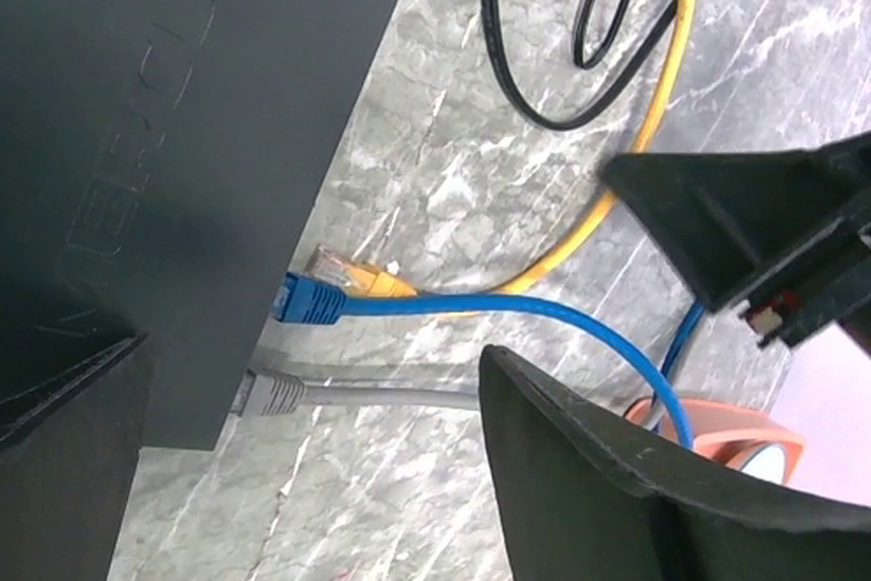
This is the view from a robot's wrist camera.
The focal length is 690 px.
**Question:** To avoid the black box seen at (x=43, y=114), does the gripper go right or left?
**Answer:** Right

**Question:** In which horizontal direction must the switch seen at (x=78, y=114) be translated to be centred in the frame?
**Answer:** Right

